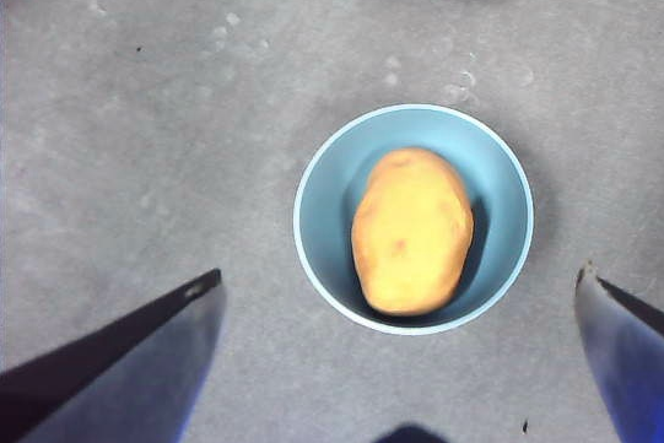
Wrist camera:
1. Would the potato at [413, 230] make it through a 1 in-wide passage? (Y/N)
N.
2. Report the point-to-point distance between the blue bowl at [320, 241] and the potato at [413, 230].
Around 2.1 in.
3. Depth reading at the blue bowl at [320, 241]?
Around 11.6 in.
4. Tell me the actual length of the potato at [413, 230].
Around 3.5 in.
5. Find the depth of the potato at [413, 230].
Around 10.8 in.
